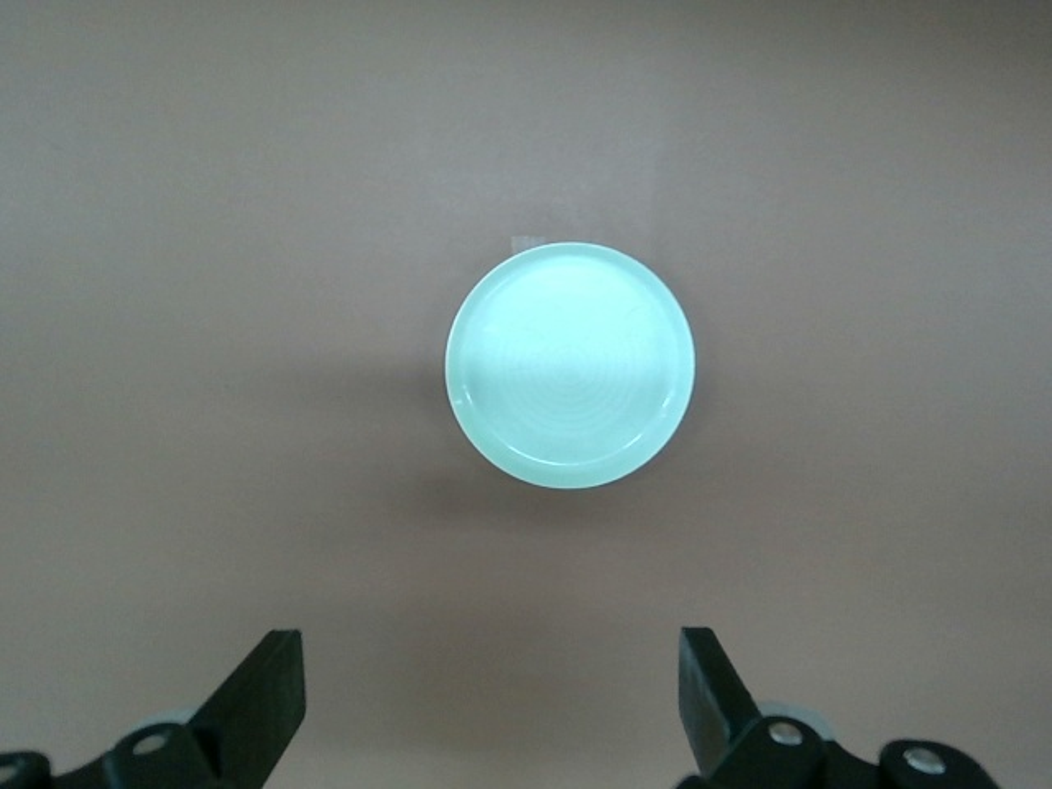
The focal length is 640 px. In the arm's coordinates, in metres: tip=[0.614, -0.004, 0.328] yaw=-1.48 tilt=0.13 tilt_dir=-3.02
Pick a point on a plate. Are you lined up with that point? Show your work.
Plate: pixel (571, 346)
Where the gripper would land: (515, 388)
Offset right in the picture ~ 0.043 m
Offset up in the picture ~ 0.032 m
Picture right, in the arm's axes = (cos(yaw), sin(yaw)) = (cos(-1.48), sin(-1.48)) = (0.091, -0.996)
Picture up, in the arm's axes = (-sin(yaw), cos(yaw)) = (0.996, 0.091)
Move = offset right * picture right + offset up * picture up = 0.043 * (0.091, -0.996) + 0.032 * (0.996, 0.091) = (0.036, -0.040) m
Target = tip + move = (0.614, -0.004) + (0.036, -0.040) = (0.650, -0.044) m
Length of the move = sqrt(0.036**2 + (-0.040)**2) = 0.054 m
Lined up (within 0.02 m)? 0.054 >= 0.02, so no
